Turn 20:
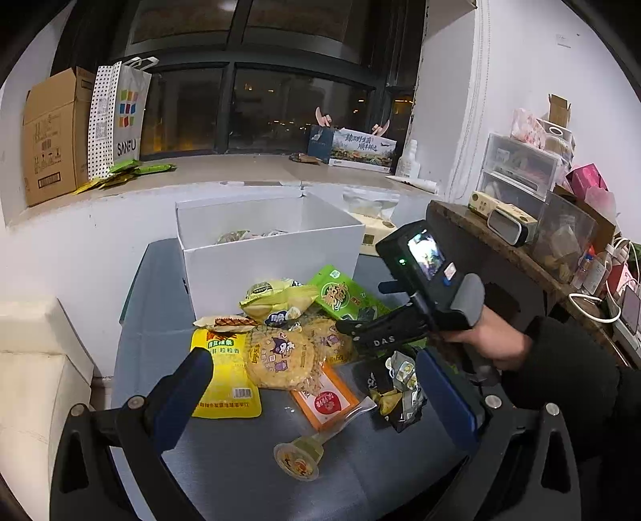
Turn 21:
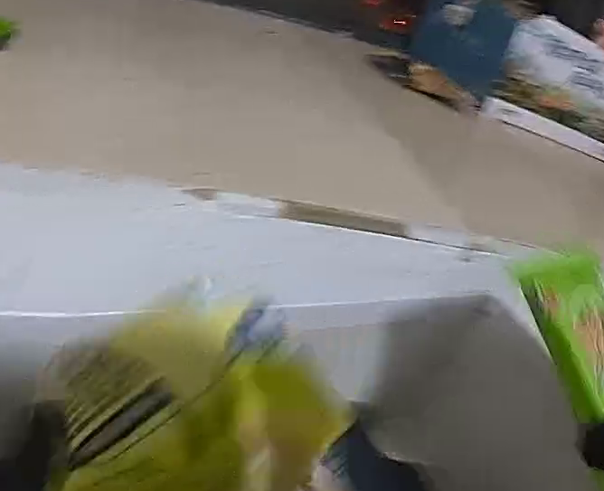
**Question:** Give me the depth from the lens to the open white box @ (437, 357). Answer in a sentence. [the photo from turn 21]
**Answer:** The open white box @ (437, 357) sits 32 cm from the camera.

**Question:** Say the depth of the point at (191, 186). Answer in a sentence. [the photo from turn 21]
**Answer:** The point at (191, 186) has a depth from the camera of 29 cm.

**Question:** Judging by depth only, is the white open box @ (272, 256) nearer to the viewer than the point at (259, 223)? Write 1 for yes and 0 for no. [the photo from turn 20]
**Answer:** 1

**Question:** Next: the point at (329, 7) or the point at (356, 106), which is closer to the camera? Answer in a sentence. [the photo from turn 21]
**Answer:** The nearer to the camera, of the point at (329, 7) and the point at (356, 106), is the point at (356, 106).

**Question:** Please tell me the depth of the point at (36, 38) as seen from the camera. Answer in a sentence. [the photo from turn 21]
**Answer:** The distance between the lens and the point at (36, 38) is 41 cm.

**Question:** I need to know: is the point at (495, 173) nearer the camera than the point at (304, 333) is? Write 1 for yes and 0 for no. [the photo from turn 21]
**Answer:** 0

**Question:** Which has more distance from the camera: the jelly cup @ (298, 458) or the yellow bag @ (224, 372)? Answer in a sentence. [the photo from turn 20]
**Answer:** As for the yellow bag @ (224, 372) and the jelly cup @ (298, 458), the farther away is the yellow bag.

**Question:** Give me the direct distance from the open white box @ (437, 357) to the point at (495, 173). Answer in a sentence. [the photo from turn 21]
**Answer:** Measured in 3D, the distance from the open white box @ (437, 357) to the point at (495, 173) is 24 cm.

